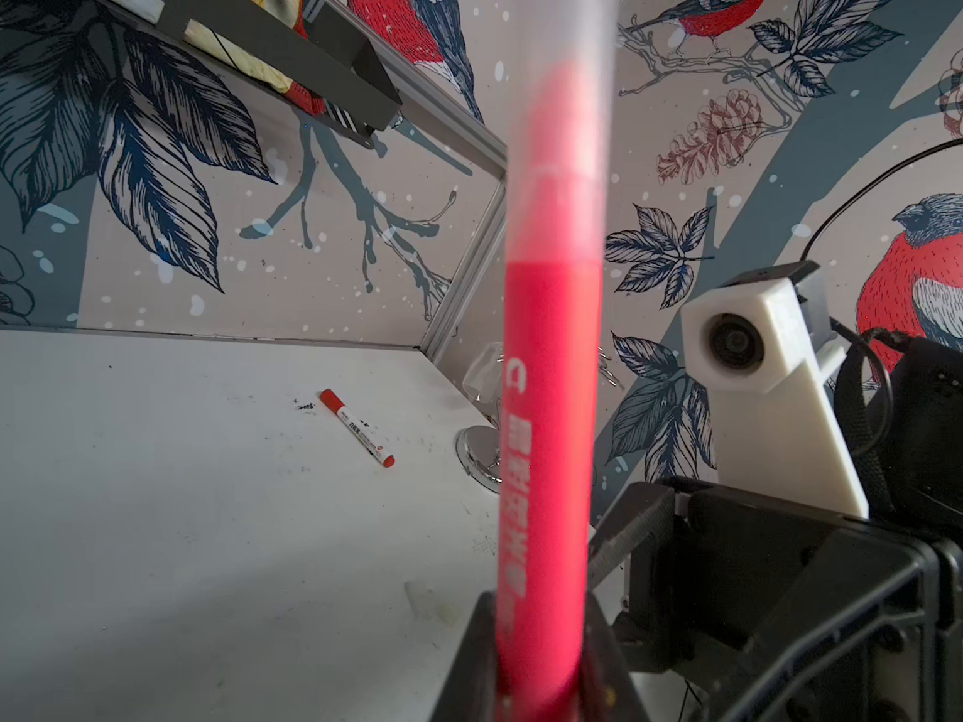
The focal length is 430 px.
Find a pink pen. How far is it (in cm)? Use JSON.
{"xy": [563, 92], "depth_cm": 5.5}
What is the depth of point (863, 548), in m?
0.115
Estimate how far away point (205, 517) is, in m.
0.377
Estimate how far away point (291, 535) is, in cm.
40.9
